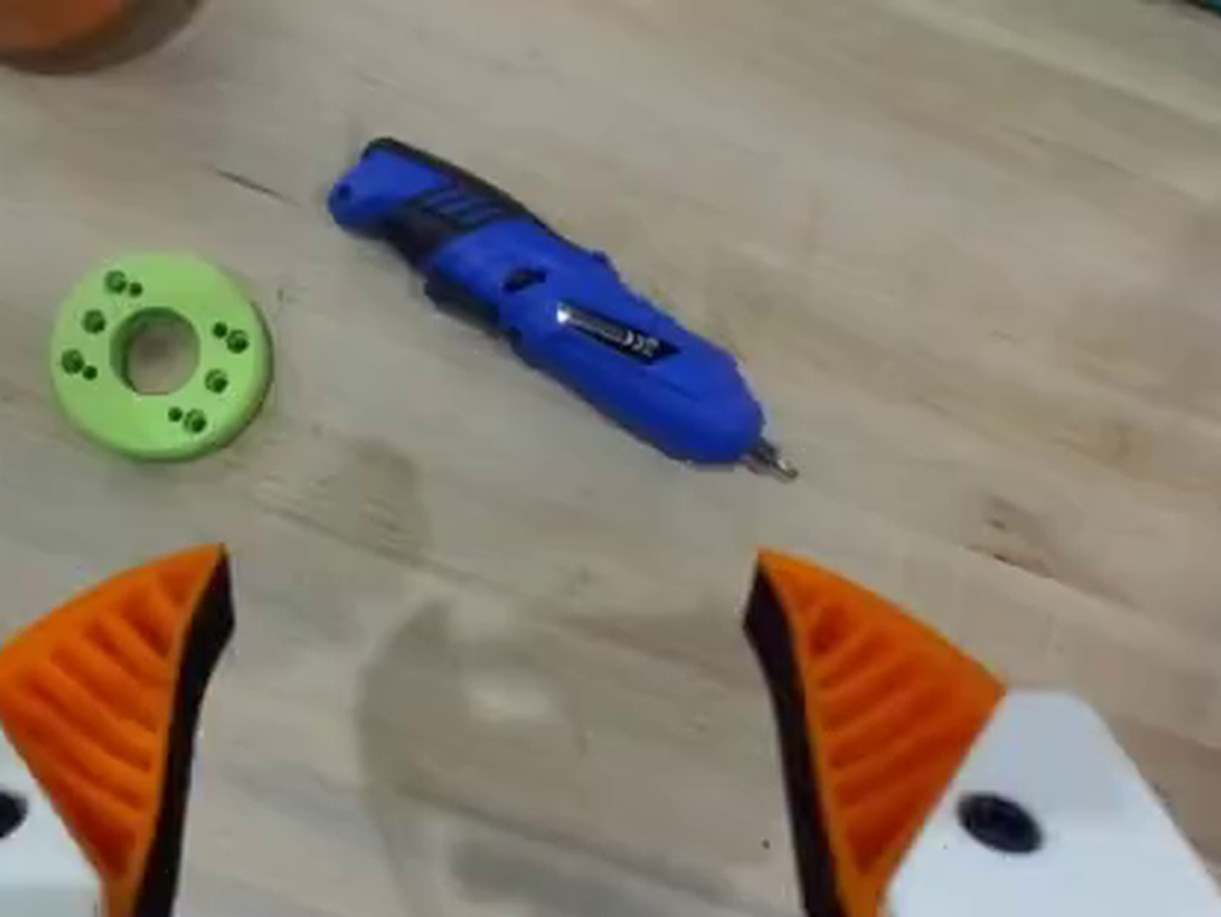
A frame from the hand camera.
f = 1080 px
How long is the screwdriver in actual size?
(1) 33 centimeters (2) 22 centimeters
2

Looking at the picture, what's the actual width of the screwdriver?
(1) 11 centimeters (2) 3 centimeters (3) 22 centimeters (4) 5 centimeters
4

What distance separates the screwdriver from the camera?
(1) 43 centimeters (2) 21 centimeters
1

